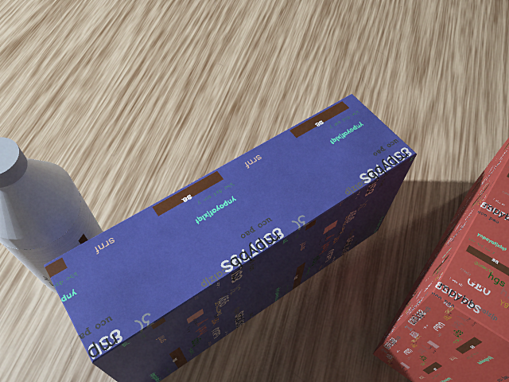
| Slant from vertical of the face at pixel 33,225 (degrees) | 31° |
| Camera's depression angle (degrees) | 58° |
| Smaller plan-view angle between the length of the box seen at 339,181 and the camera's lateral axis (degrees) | 35° |
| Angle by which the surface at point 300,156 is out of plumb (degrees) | 90° |
